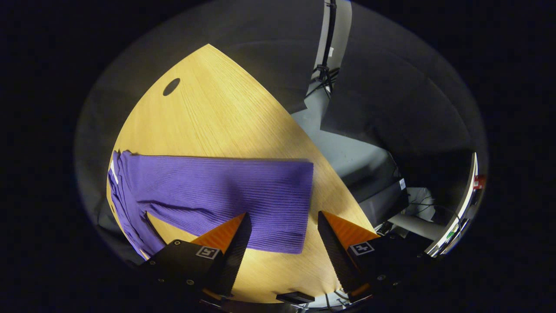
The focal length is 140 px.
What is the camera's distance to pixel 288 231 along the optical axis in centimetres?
13.4

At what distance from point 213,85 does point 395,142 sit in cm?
96.7

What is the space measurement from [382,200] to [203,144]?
2.081 ft

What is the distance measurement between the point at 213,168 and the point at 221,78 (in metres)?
0.163

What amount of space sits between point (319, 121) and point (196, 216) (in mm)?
1023

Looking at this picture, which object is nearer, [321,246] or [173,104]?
[321,246]

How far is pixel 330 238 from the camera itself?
9.4 cm

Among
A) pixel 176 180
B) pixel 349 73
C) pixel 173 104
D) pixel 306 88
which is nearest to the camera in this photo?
pixel 176 180

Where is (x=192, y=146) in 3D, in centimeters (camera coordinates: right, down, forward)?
(-12.1, -2.3, 16.8)

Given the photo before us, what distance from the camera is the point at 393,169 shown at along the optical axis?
83.2 cm

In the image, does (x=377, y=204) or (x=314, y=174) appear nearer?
(x=314, y=174)

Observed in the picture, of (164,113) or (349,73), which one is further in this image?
(349,73)

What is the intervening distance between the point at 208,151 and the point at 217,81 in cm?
13.2

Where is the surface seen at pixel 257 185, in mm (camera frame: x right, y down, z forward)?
(-23, 30, 144)

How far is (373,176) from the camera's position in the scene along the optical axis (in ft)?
2.831

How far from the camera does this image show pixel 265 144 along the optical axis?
155 millimetres

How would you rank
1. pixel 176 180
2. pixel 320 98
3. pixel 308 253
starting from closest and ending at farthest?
pixel 308 253, pixel 176 180, pixel 320 98

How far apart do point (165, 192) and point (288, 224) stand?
7.80 inches

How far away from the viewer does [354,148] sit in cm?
92.7

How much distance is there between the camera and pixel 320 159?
14.6 cm

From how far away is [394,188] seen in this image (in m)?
0.434

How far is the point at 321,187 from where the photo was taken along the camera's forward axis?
0.472 ft

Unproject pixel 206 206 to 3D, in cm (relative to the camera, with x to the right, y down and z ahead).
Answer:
(-9.2, 6.6, 15.0)
